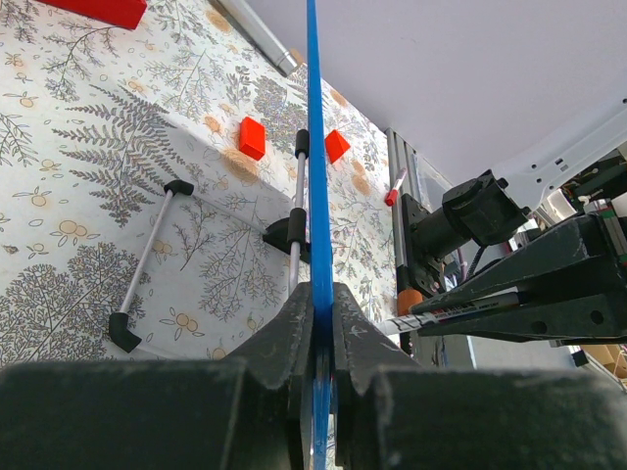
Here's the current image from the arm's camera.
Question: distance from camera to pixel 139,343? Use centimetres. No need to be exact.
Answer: 27

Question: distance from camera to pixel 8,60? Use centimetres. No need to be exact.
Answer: 32

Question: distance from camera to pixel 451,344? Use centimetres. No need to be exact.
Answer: 52

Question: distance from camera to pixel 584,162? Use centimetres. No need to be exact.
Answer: 47

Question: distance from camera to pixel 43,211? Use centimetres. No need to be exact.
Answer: 27

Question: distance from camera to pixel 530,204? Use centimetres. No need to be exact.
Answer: 50

